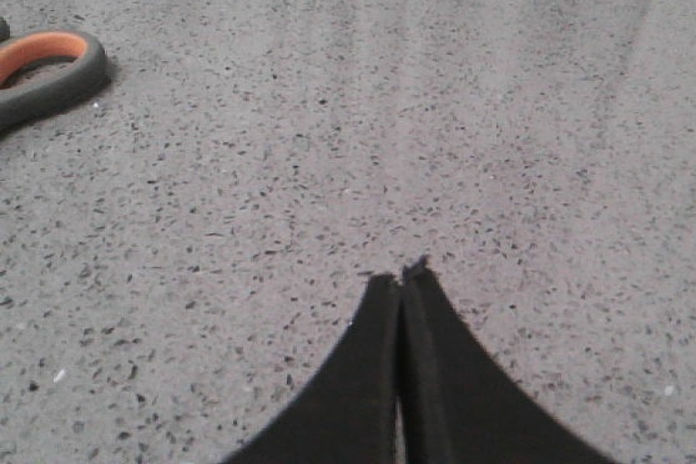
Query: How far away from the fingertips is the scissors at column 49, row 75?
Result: About 0.174 meters straight-line.
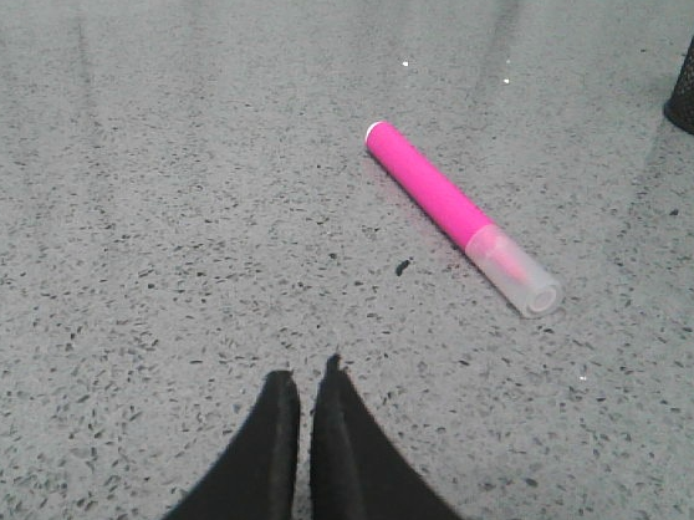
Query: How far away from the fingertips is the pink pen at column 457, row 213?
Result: About 0.140 meters straight-line.
